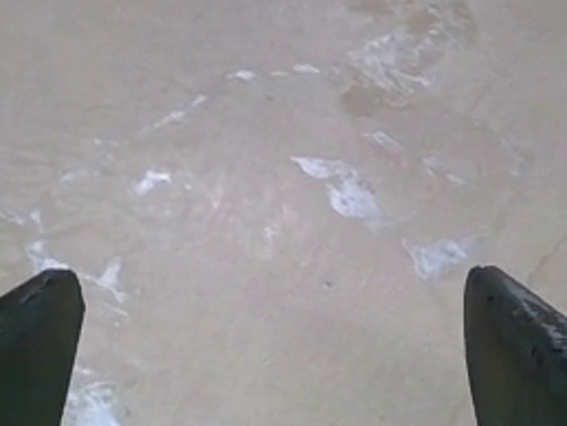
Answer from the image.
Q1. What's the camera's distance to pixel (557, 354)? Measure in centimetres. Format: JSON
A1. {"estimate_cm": 10.1}

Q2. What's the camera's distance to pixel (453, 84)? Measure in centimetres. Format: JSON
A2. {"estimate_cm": 30.5}

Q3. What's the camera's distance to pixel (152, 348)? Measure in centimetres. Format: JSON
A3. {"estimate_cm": 31.1}

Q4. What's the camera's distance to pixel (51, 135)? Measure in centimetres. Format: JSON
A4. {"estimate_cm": 32.0}

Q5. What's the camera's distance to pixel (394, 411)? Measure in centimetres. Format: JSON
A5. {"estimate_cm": 30.1}

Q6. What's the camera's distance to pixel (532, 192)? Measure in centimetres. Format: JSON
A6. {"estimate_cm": 29.9}

